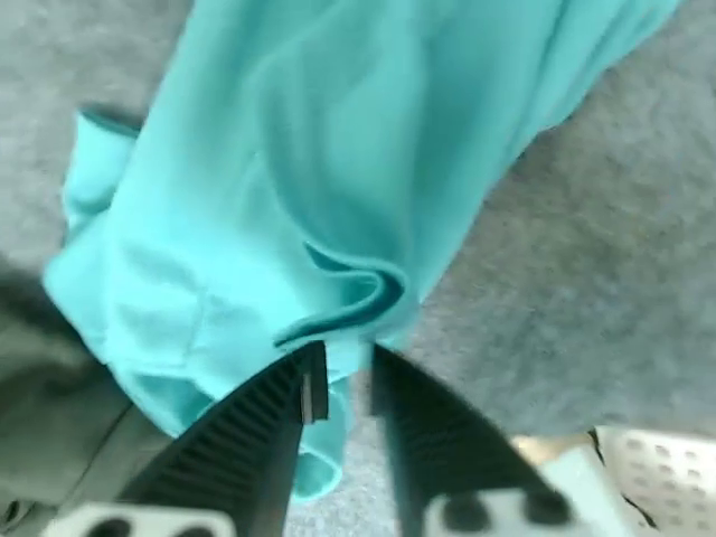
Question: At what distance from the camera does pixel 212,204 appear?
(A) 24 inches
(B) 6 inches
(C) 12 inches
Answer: (B) 6 inches

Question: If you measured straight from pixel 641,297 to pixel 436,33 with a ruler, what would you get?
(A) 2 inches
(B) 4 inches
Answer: (B) 4 inches

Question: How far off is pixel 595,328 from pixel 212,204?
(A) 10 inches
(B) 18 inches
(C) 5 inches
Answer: (C) 5 inches

